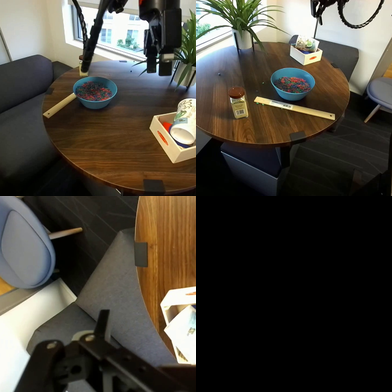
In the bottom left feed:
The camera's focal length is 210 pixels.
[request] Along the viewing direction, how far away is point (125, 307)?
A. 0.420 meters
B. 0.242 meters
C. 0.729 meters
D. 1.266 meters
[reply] D.
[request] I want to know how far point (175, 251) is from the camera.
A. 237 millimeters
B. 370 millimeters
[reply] B.
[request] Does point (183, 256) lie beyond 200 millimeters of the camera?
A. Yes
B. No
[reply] A.
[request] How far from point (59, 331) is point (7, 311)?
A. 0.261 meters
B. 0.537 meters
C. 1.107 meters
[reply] B.
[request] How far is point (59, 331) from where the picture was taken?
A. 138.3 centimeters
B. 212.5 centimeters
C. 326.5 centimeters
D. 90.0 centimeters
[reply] A.
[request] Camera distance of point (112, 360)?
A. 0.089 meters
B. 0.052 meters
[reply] A.
